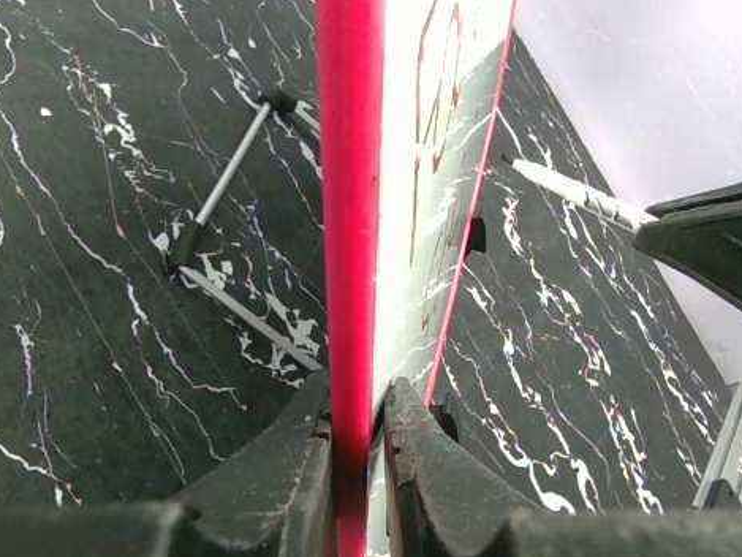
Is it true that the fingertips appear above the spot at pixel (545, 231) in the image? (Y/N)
N
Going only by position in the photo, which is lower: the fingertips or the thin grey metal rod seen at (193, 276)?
The fingertips
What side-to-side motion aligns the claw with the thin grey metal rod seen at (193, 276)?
Left 3.0 inches
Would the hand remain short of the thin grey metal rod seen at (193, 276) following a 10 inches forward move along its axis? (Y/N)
N
